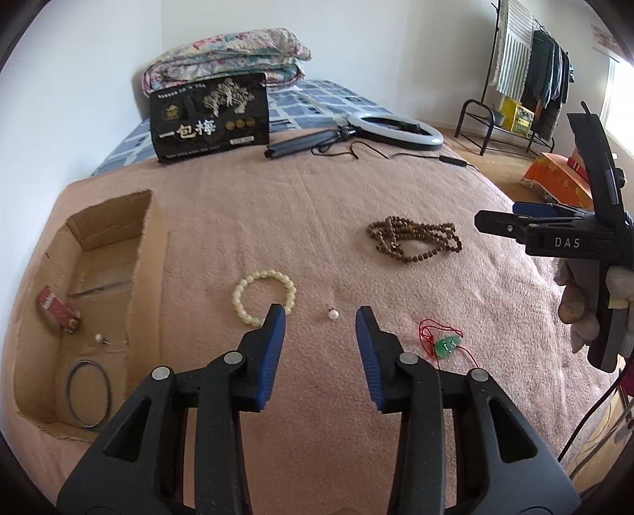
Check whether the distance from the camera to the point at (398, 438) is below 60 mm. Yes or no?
No.
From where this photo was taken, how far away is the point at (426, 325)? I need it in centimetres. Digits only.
20.3
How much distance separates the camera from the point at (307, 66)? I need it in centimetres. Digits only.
121.7
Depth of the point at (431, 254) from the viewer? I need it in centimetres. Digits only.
24.5
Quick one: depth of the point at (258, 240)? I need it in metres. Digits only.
0.266
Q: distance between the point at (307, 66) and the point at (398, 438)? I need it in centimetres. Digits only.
169.2
